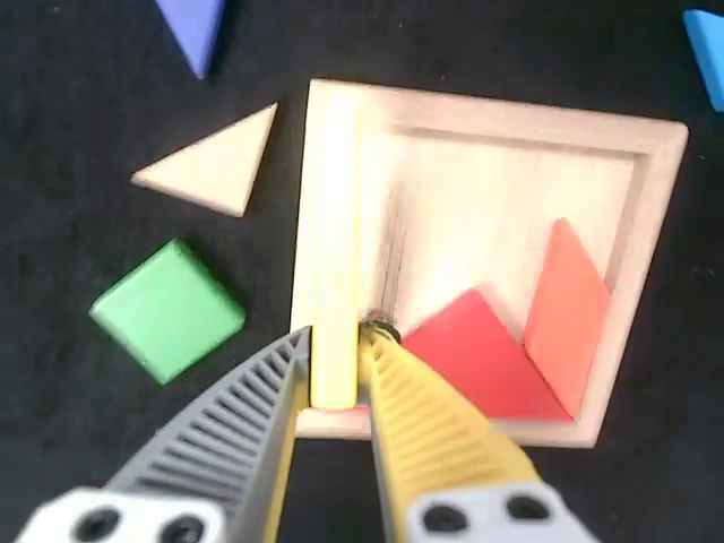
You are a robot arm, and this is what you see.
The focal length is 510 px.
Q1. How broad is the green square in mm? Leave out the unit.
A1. 37

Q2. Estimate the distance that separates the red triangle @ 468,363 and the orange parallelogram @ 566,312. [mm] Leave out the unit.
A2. 38

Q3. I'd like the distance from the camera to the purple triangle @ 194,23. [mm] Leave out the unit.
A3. 149

